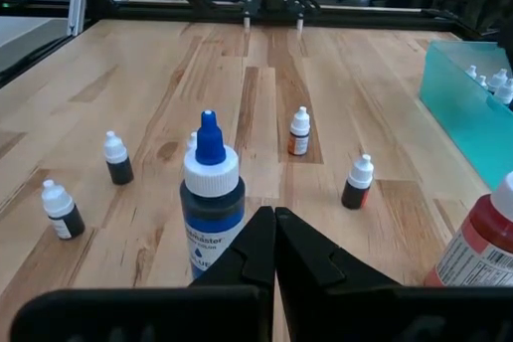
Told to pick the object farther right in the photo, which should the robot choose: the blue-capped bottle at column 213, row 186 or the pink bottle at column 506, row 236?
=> the pink bottle
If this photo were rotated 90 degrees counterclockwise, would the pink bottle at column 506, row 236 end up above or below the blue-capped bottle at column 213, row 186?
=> above
